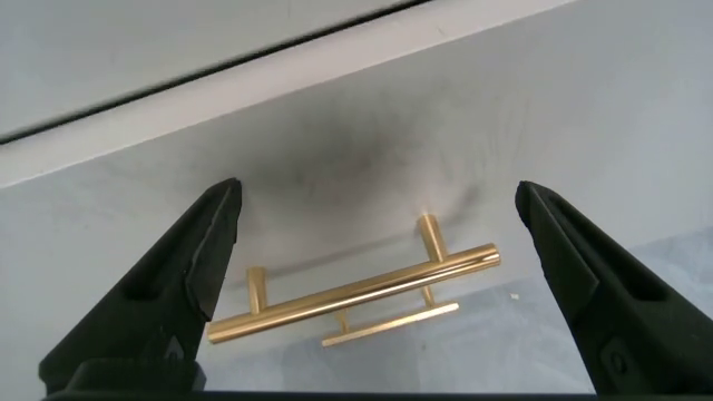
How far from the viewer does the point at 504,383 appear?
1.700 feet

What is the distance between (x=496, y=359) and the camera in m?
0.518

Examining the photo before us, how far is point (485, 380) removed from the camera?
0.524 meters
